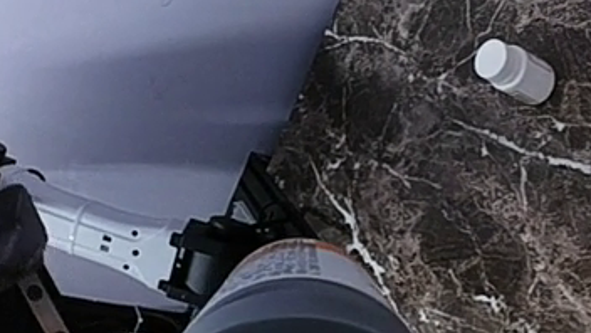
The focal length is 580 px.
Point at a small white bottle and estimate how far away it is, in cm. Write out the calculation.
Position in the image: (519, 74)
Edge pixels: (503, 91), (526, 51)
Size in pixels = √((526 − 503)² + (91 − 51)²) = 46 px
True size ≈ 3.2 cm
Distance from the camera = focal length × true size ÷ size in pixels = 580 × 3.2 ÷ 46 = 40.3 cm
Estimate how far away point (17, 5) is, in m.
0.591
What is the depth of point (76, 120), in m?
0.669
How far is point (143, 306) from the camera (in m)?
0.803
